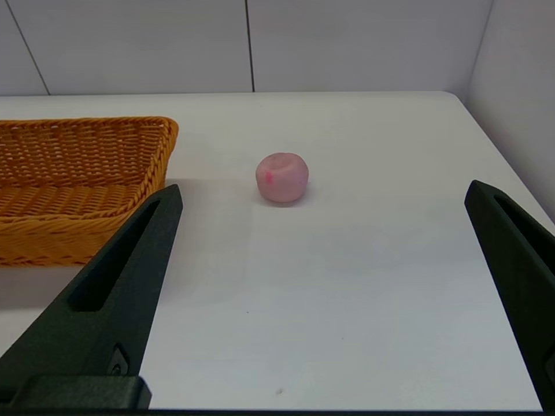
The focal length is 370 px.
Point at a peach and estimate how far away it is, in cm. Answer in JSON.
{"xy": [282, 178], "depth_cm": 40.1}
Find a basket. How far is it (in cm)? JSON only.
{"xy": [34, 172], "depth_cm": 45.4}
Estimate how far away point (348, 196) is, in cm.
44.3
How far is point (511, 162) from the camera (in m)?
0.537
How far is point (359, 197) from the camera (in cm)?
44.0
